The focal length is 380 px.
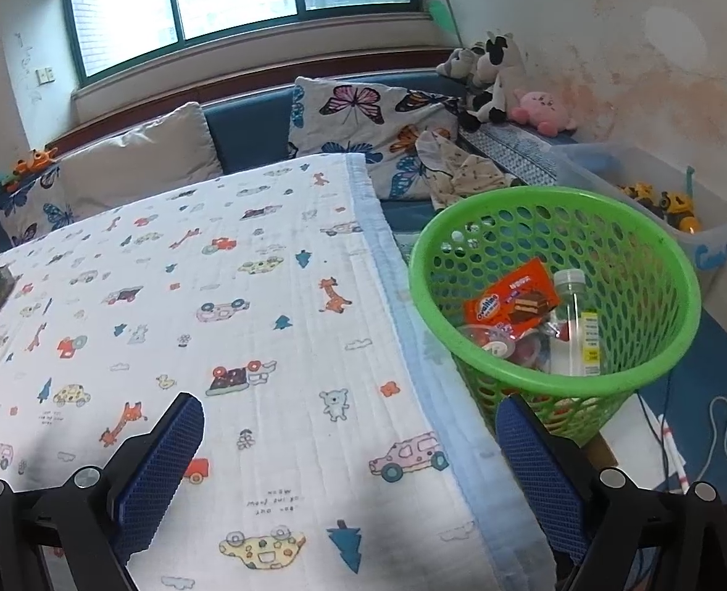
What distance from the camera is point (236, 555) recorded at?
6.77 inches

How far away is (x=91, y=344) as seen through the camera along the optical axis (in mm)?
321

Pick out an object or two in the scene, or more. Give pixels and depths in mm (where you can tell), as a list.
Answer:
- green mesh basket [555, 231]
- orange snack wrapper [514, 297]: 400 mm
- clear plastic bottle [576, 319]
- clear toy bin [660, 203]

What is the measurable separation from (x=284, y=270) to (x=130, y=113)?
5.207 feet

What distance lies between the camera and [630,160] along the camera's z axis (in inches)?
31.40

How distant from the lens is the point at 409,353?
0.924 feet

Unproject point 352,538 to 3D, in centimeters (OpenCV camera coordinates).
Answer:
(-0.5, 13.5, 18.0)

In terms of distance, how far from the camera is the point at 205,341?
12.34 inches

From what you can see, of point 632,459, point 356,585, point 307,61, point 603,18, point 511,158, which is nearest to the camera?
point 356,585

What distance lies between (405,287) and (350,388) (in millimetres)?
114

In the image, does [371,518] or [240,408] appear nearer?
[371,518]

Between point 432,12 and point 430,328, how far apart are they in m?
1.739

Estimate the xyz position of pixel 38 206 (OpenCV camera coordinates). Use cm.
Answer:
(-126.6, -34.6, 105.3)

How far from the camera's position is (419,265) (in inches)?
12.79

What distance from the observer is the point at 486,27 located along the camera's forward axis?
123.7cm

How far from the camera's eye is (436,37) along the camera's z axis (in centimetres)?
174.9

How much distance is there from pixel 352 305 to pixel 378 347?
0.056 meters

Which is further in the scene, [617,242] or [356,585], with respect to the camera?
[617,242]
